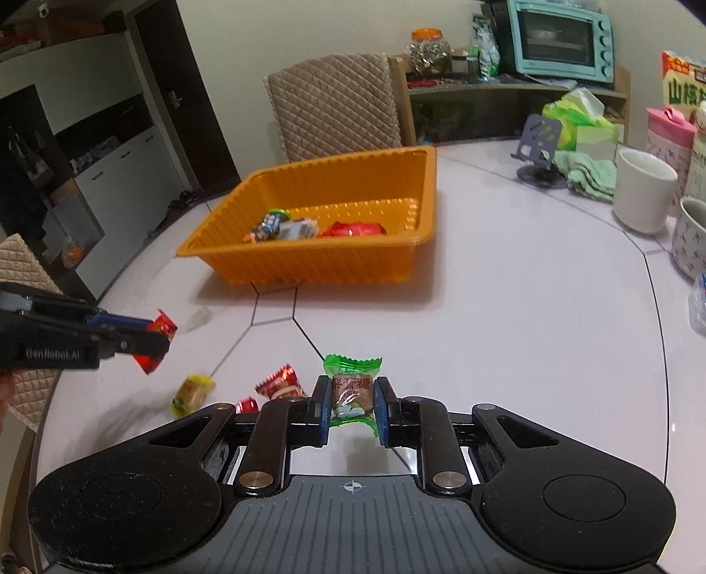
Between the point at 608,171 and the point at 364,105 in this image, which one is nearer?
the point at 608,171

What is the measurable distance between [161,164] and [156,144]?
202 mm

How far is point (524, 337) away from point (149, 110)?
11.071 ft

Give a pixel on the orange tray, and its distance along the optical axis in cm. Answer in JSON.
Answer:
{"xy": [309, 265], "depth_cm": 31.8}

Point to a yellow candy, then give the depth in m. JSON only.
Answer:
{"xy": [193, 393], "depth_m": 0.257}

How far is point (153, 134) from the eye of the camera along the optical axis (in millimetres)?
2293

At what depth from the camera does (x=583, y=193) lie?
0.355 meters

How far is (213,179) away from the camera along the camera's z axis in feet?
9.589

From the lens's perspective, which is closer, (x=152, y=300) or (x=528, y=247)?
(x=528, y=247)

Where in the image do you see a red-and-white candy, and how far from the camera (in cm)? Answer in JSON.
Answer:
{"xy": [283, 383], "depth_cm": 24.2}

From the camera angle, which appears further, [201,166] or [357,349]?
[201,166]

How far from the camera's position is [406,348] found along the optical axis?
0.858 feet

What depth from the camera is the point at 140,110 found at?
2.143 meters

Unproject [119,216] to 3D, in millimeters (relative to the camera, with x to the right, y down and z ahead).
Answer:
(-1751, -662, 1943)

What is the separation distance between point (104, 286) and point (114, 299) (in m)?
1.895

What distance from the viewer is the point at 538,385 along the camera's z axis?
208 millimetres

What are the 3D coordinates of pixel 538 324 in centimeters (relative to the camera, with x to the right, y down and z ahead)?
(15.5, 1.6, 24.5)

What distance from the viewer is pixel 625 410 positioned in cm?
17.0

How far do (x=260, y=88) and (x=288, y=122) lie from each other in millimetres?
309

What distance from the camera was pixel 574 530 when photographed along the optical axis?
36mm

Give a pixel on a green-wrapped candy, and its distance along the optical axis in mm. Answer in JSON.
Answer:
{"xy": [352, 389], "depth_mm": 137}
